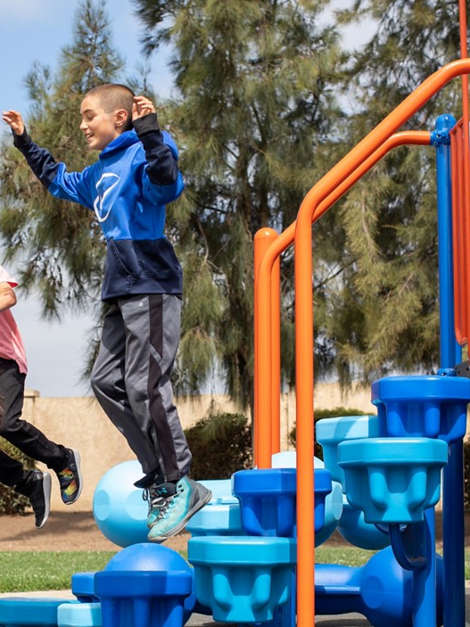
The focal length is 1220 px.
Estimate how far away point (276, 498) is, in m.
4.668
